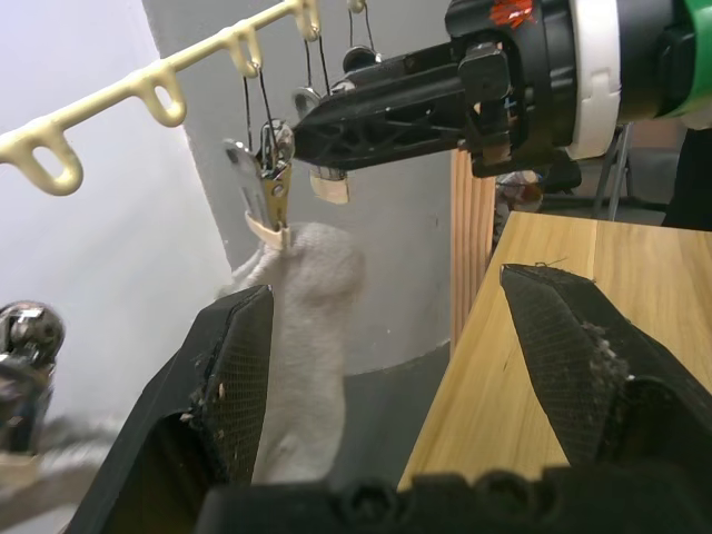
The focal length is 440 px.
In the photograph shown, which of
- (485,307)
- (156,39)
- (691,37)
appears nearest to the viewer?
(691,37)

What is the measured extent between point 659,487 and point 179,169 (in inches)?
37.44

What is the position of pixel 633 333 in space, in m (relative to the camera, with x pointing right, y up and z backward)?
(0.044, -0.011, -0.069)

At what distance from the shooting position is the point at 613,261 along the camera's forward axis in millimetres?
429

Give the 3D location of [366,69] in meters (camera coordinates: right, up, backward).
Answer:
(0.004, 0.081, -0.182)

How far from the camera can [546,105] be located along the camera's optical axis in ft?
0.443

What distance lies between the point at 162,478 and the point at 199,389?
13 mm

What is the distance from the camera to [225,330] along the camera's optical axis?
0.077 meters

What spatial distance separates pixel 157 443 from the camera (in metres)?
0.061

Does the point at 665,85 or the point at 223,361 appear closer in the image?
the point at 223,361

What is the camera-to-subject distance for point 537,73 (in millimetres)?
129

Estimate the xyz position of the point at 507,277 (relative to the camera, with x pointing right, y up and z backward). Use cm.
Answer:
(3.6, -0.3, -10.6)

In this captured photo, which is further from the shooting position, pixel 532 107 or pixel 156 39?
pixel 156 39

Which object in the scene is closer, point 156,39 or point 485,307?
point 485,307

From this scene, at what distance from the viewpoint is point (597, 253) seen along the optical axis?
0.444 metres

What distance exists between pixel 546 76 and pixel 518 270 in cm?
6.7

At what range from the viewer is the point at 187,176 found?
0.905 meters

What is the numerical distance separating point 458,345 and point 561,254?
176 millimetres

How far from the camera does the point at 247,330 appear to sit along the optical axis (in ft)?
0.277

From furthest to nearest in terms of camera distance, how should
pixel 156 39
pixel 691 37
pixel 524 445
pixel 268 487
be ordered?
1. pixel 156 39
2. pixel 524 445
3. pixel 691 37
4. pixel 268 487

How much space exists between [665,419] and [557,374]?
0.020 metres

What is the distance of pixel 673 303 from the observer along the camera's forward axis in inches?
14.63

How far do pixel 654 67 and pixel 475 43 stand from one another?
51mm
